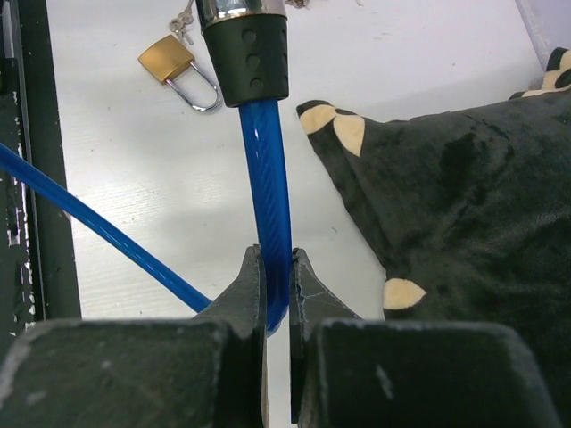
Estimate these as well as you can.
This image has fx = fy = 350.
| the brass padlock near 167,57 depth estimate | 44.4 centimetres |
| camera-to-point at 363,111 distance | 48.2 centimetres |
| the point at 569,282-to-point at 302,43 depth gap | 23.6 centimetres |
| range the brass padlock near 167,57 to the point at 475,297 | 44.2 centimetres |
